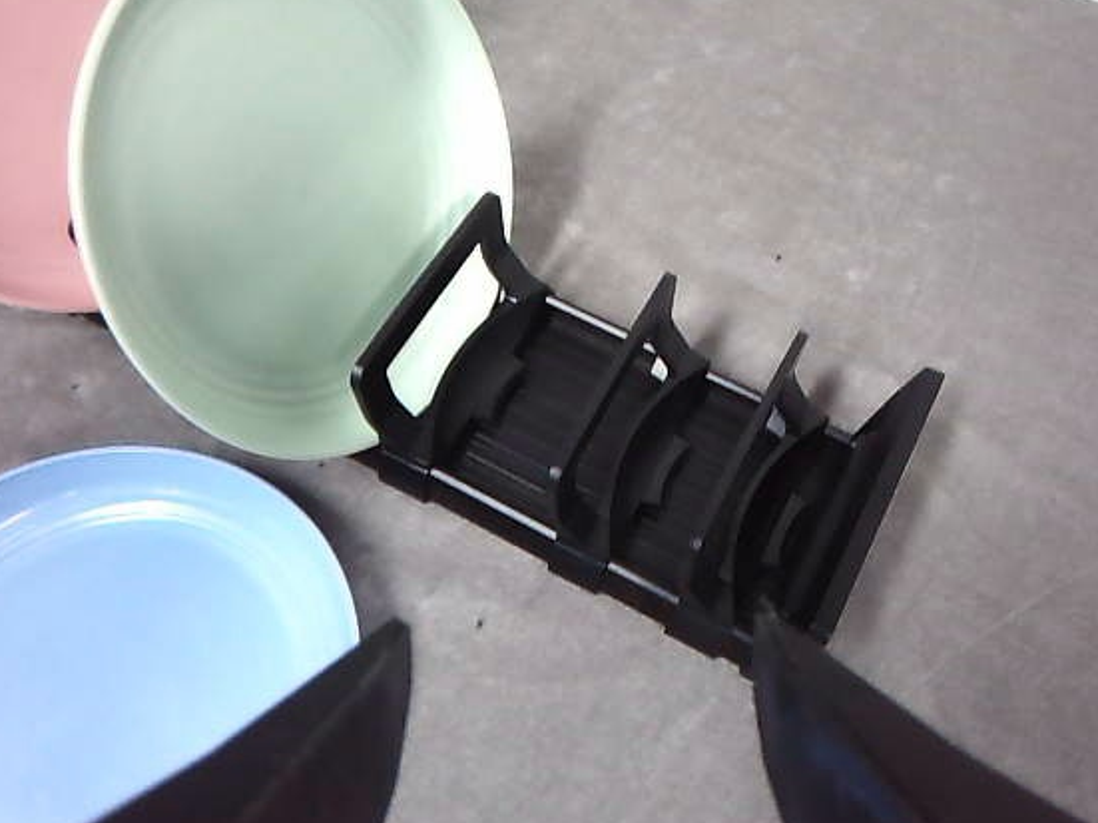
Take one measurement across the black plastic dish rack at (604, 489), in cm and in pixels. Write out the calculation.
Real size ≈ 18.2 cm
Opposite edges: (387, 322), (874, 536)
Apparent size = √((874 - 387)² + (536 - 322)²) = 532 px
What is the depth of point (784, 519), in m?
0.361
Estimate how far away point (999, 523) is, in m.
0.392
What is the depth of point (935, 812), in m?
0.074
